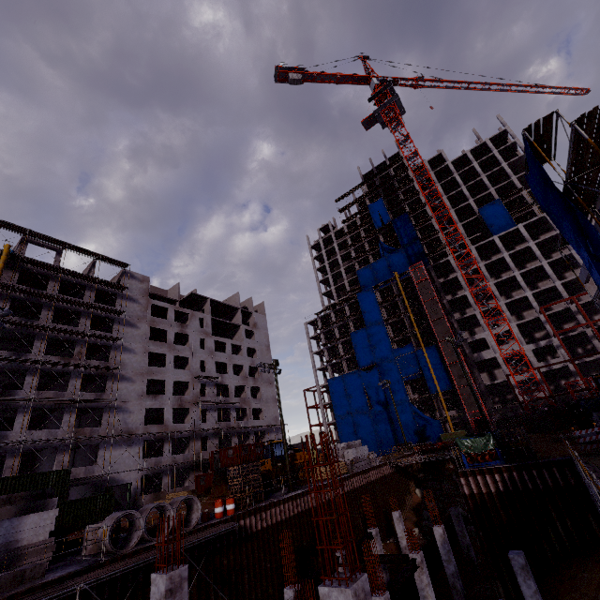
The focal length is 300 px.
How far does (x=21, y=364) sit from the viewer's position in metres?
32.1

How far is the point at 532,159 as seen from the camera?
15.6 meters

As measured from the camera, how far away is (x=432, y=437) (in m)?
50.6

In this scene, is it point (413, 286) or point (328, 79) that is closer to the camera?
point (413, 286)

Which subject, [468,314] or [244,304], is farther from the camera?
[244,304]

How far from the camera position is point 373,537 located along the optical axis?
22.5 metres

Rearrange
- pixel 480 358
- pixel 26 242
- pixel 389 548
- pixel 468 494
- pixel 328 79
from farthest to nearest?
pixel 328 79 > pixel 480 358 > pixel 26 242 > pixel 389 548 > pixel 468 494

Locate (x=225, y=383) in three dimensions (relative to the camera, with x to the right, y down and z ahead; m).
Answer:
(-13.17, 14.82, 53.00)

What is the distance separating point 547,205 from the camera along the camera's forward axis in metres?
16.9

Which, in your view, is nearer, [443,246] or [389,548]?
[389,548]

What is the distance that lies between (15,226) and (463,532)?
55410 millimetres

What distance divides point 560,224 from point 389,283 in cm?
5142

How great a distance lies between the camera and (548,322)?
4384 cm

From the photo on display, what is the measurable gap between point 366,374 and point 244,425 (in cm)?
2540

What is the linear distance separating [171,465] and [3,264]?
30537mm

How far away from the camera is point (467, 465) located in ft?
65.7

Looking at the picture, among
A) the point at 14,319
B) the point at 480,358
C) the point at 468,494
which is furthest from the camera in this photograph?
the point at 480,358

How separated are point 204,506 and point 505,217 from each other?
6539 cm

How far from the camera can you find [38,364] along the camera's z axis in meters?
33.3

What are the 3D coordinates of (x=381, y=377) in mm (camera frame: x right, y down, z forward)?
(15881, 15146, 58750)

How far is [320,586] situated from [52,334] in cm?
4272

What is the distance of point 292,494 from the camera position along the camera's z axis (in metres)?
23.9

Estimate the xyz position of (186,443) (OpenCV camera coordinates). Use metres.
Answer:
(-16.97, 21.44, 44.69)
